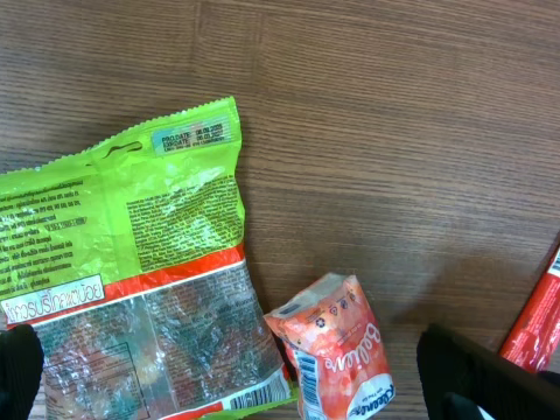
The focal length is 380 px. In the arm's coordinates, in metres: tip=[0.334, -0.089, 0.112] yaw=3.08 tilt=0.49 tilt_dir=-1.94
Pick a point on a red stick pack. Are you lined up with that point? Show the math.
Red stick pack: pixel (538, 330)
Going straight down, the gripper lands at: (199, 279)
Error right in the image ≈ 0.233 m
Error up in the image ≈ -0.043 m
Image right, in the arm's axes = (cos(yaw), sin(yaw)) = (cos(3.08), sin(3.08)) = (-0.998, 0.062)
Image up, in the arm's axes = (-sin(yaw), cos(yaw)) = (-0.062, -0.998)
Move = error right × image right + error up × image up = 0.233 × (-0.998, 0.062) + (-0.043) × (-0.062, -0.998) = (-0.230, 0.057) m
Target = tip + move = (0.334, -0.089) + (-0.230, 0.057) = (0.104, -0.032) m
Length of the move = √((-0.230)² + 0.057²) = 0.237 m
Lined up (within 0.02 m)? 0.237 ≥ 0.02, so no
